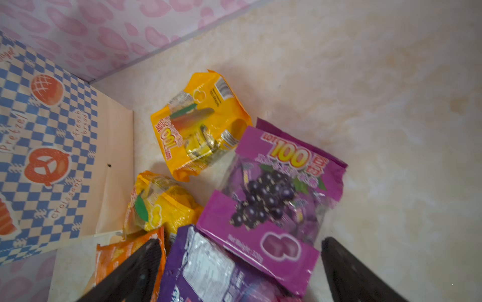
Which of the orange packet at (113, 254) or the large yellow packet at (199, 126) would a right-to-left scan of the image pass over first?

The large yellow packet.

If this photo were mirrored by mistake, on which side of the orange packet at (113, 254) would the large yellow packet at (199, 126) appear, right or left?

Left.

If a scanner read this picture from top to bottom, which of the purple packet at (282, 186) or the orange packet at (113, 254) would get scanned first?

The purple packet.

